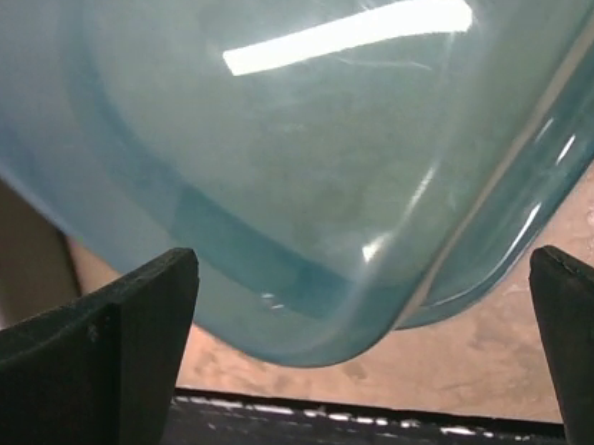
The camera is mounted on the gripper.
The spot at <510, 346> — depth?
9.4 inches.
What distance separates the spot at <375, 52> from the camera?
8.4 inches.
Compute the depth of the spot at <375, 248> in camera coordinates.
10.0 inches.
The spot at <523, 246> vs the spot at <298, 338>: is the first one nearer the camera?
Yes.
